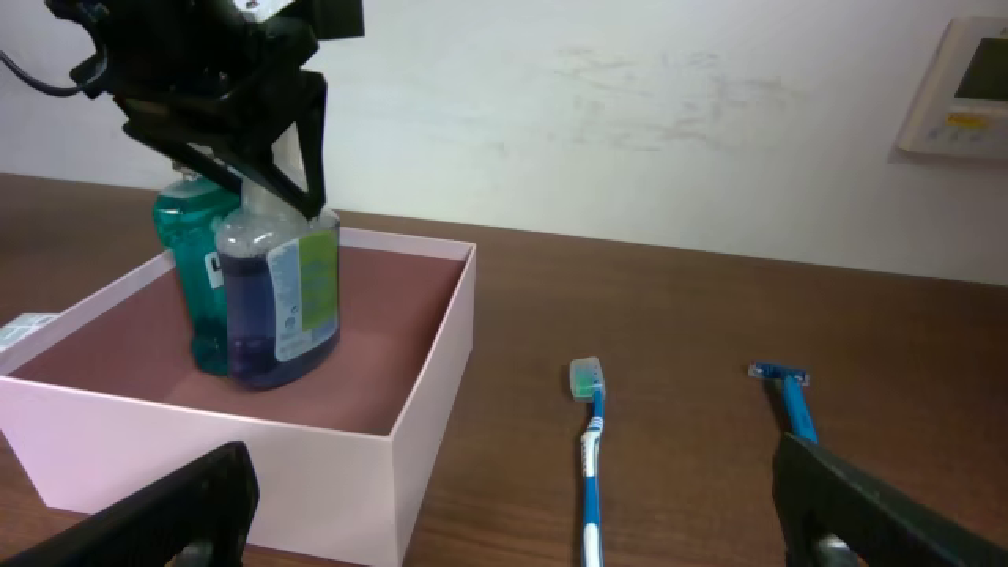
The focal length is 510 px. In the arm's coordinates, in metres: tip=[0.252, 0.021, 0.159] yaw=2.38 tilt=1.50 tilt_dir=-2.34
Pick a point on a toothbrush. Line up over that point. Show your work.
Toothbrush: pixel (586, 369)
Spot straight below the gripper: below the image
Gap right in the image: about 0.073 m
Gap up in the image: about 0.232 m
Image right, in the arm's axes = (cos(yaw), sin(yaw)) = (cos(2.38), sin(2.38)) = (-0.724, 0.690)
Image up, in the arm's axes = (-sin(yaw), cos(yaw)) = (-0.690, -0.724)
Move = gap right * image right + gap up * image up = 0.073 * (-0.724, 0.690) + 0.232 * (-0.690, -0.724) = (-0.213, -0.118) m
New position = tip + move = (0.252, 0.021) + (-0.213, -0.118) = (0.039, -0.097) m
Distance to move = sqrt((-0.213)^2 + (-0.118)^2) = 0.244 m
Lined up before moving (within 0.02 m)? 0.244 >= 0.02, so no
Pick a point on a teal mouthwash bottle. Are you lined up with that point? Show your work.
Teal mouthwash bottle: pixel (194, 205)
Spot straight below the gripper: below the image
Gap right in the image: about -0.181 m
Gap up in the image: about 0.220 m
Image right, in the arm's axes = (cos(yaw), sin(yaw)) = (cos(2.38), sin(2.38)) = (-0.724, 0.690)
Image up, in the arm's axes = (-sin(yaw), cos(yaw)) = (-0.690, -0.724)
Move = gap right * image right + gap up * image up = -0.181 * (-0.724, 0.690) + 0.220 * (-0.690, -0.724) = (-0.021, -0.284) m
New position = tip + move = (0.252, 0.021) + (-0.021, -0.284) = (0.231, -0.263) m
Distance to move = sqrt((-0.021)^2 + (-0.284)^2) = 0.285 m
Lined up (within 0.02 m)? 0.285 >= 0.02, so no
